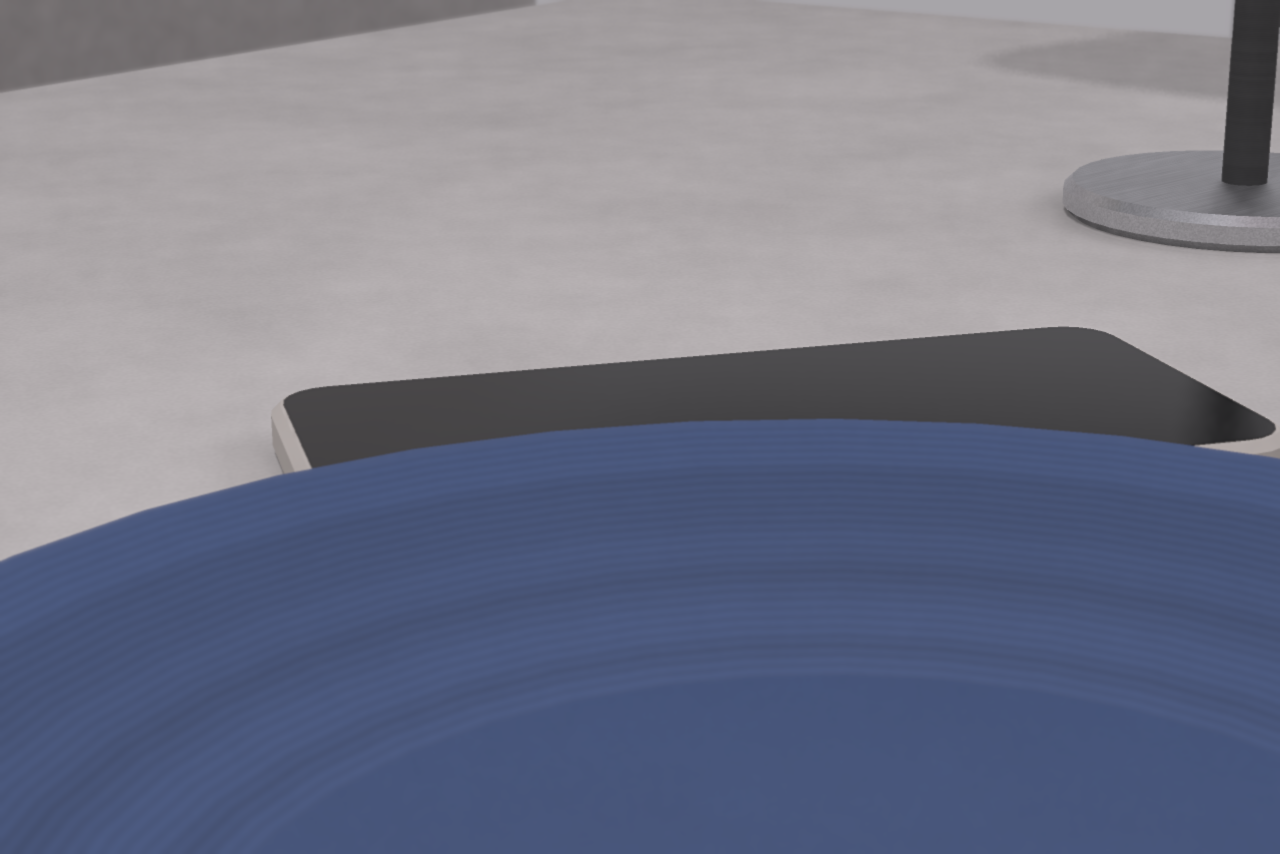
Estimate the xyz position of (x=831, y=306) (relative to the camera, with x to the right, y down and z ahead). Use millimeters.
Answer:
(38, -24, 447)

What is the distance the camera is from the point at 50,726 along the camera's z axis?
0.758 feet

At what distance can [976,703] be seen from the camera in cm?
25.7

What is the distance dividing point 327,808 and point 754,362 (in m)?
0.162

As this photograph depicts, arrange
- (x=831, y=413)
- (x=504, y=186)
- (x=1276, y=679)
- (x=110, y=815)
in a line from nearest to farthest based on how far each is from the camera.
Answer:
(x=110, y=815) < (x=1276, y=679) < (x=831, y=413) < (x=504, y=186)

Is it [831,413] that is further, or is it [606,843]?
[831,413]

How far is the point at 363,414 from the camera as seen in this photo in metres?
0.351

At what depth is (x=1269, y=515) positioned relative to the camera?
27.7 centimetres

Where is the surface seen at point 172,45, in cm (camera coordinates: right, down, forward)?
(-90.8, -74.1, 436.4)

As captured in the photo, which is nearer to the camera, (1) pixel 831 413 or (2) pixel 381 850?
(2) pixel 381 850

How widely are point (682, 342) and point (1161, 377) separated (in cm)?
9.4

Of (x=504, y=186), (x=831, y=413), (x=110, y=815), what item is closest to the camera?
(x=110, y=815)

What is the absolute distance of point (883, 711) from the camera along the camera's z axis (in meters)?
0.255

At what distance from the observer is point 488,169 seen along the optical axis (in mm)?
584

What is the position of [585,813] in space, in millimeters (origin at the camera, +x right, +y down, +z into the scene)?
(-6, 40, 232)

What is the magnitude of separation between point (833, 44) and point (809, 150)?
0.207m

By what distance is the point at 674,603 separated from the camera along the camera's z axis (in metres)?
0.274

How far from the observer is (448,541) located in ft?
0.911

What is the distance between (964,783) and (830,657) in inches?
1.31

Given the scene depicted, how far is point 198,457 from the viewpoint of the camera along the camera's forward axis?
35.7 cm

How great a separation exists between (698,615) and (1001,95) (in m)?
0.452

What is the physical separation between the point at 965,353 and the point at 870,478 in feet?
0.312

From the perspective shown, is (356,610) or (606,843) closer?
(606,843)
